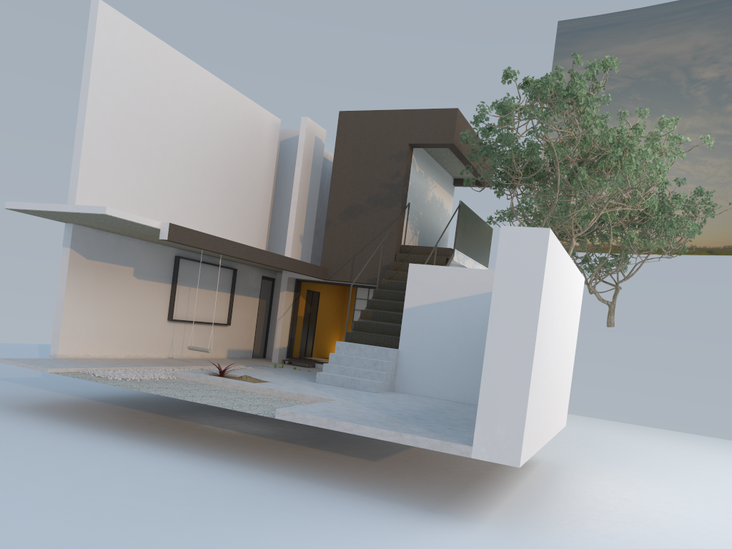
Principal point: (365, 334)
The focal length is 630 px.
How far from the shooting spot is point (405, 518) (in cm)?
621

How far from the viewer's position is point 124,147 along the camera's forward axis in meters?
10.9

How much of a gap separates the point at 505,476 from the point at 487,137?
21.8 ft

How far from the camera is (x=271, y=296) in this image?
15.8 meters

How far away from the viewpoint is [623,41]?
904 inches

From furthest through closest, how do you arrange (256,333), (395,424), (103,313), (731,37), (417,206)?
1. (731,37)
2. (256,333)
3. (417,206)
4. (103,313)
5. (395,424)

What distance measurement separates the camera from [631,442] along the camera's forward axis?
1378 centimetres

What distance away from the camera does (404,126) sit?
13.4 metres

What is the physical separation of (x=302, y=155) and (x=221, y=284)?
3637 millimetres

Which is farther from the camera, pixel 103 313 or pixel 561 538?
pixel 103 313

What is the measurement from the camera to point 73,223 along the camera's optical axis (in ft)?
33.1

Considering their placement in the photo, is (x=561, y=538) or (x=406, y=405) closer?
(x=561, y=538)

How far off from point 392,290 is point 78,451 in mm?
6955

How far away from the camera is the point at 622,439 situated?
1406cm

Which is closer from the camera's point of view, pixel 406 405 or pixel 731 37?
pixel 406 405

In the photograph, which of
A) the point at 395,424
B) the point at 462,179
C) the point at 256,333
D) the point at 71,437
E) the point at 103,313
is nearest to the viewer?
the point at 395,424

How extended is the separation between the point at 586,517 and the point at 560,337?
2210 millimetres

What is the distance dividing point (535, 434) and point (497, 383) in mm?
1013

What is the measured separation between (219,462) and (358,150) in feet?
28.1

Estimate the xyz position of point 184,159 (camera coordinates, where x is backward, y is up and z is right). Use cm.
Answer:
(-1231, 342, -355)

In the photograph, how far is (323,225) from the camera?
17.8m

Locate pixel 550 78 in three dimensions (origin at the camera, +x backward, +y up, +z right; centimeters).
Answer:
(-974, 395, 284)

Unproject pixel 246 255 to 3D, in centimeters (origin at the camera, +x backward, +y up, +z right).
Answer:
(-1125, 140, -212)
